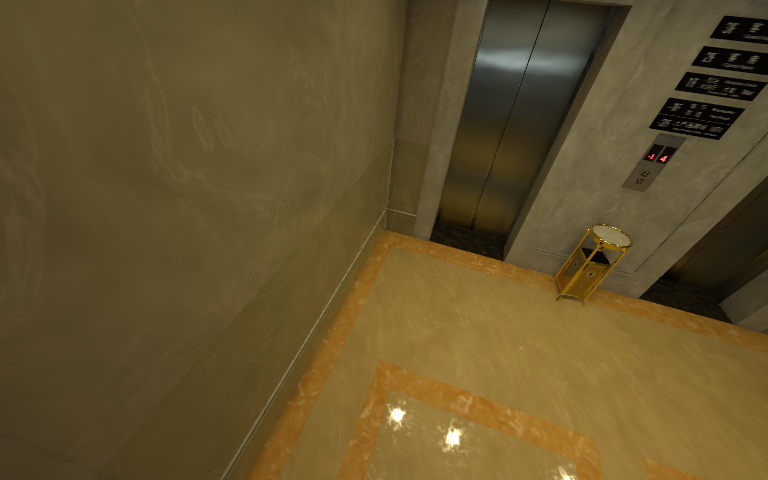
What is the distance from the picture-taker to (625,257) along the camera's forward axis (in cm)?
268.7

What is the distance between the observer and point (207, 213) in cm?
86.7

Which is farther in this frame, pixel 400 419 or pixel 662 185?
pixel 662 185

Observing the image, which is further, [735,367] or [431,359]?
[735,367]

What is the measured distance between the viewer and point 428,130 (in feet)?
8.43

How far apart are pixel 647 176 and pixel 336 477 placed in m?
3.04

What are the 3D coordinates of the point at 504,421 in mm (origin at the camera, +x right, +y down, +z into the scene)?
(817, 1230, 1932)

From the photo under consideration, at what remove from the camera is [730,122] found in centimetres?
189.8

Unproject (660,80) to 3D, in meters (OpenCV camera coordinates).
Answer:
(1.835, -1.059, 1.891)

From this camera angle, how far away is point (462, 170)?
10.240 ft

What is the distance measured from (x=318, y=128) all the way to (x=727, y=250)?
3.94m

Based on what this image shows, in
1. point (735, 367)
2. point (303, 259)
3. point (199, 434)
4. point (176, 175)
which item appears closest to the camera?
point (176, 175)

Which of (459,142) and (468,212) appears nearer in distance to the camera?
(459,142)

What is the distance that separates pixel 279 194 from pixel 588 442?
2446 millimetres

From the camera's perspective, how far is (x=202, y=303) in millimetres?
947

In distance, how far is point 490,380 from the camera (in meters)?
2.14

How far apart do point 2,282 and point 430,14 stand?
2.53 metres

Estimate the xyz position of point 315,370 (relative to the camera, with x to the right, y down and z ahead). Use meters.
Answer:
(-0.501, 0.955, 2.086)

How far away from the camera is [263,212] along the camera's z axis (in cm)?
112.7

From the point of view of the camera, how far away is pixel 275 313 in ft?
4.72

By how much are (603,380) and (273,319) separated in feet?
8.15

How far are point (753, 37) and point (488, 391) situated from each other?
269.7cm

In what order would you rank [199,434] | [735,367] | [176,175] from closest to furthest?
1. [176,175]
2. [199,434]
3. [735,367]
